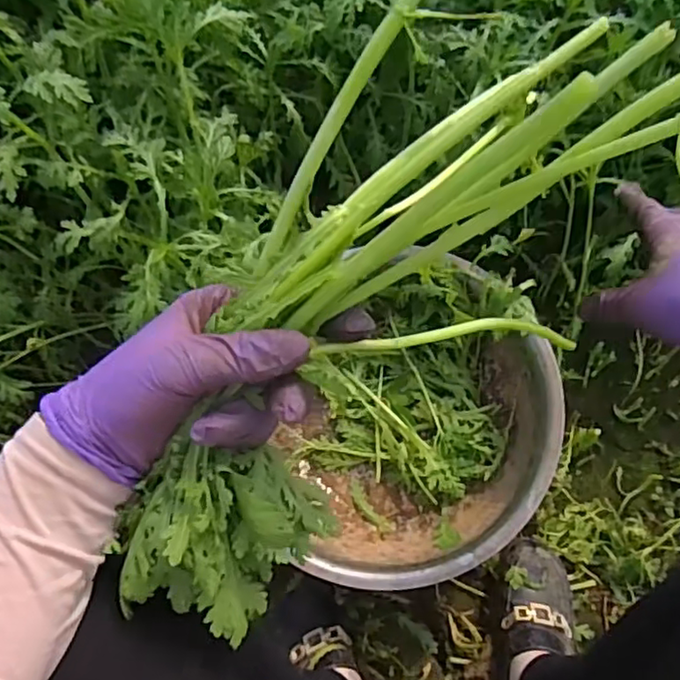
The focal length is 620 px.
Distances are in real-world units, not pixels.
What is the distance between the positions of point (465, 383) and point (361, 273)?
457mm

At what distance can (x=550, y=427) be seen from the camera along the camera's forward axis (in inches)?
23.67

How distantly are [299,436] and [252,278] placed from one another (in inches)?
17.89

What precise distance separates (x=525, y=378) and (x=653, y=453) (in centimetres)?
23.9

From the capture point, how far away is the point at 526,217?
0.811 metres

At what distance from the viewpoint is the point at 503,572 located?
66.0 centimetres

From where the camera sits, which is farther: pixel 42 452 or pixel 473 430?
pixel 473 430

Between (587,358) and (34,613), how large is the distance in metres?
0.700

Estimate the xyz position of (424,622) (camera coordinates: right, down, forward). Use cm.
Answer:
(9.6, 32.2, 68.2)

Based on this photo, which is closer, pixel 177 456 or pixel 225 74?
pixel 177 456

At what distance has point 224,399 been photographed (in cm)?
29.7

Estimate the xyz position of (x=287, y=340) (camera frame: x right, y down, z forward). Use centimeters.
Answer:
(-2.2, 0.1, 27.5)

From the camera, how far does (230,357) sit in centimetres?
27.5

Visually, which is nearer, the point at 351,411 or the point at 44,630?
the point at 44,630

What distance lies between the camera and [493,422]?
0.688 meters

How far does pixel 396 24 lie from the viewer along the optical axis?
0.275m

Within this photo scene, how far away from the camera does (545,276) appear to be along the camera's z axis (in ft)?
2.693

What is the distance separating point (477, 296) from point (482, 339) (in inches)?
2.84

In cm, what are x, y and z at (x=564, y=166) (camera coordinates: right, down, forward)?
(8.5, -6.5, 23.4)

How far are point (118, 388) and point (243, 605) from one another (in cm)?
13.1

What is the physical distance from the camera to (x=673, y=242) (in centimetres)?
34.2
